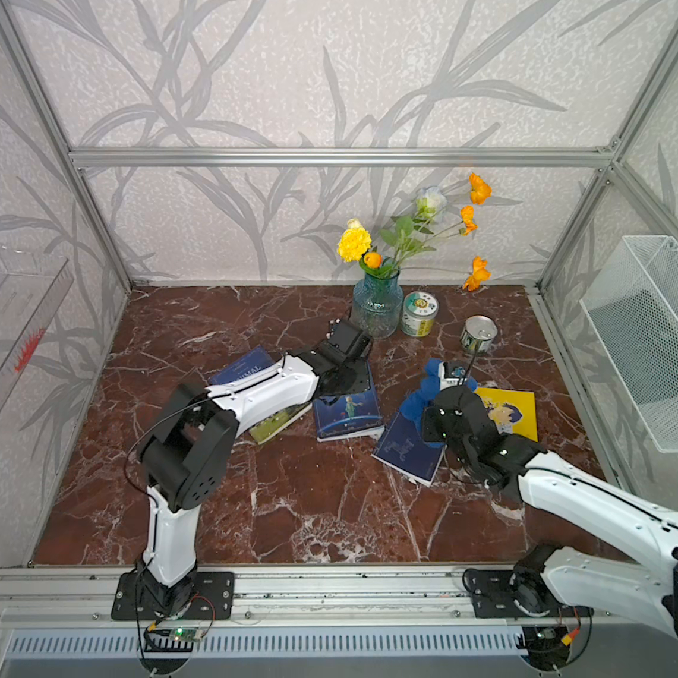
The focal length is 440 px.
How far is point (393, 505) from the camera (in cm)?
85.5
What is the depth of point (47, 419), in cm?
92.1
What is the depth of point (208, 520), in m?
0.836
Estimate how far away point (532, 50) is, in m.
0.826
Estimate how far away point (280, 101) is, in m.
0.892
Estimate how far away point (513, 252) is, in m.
1.205
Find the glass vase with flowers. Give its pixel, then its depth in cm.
(377, 305), 103.3 cm
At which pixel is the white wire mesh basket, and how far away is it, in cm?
(660, 348), 100.1 cm
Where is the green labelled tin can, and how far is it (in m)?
(420, 308), 1.069 m
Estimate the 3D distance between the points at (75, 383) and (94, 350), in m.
0.109
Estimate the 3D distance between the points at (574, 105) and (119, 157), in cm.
96.6
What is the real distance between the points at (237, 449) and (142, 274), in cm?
61.3
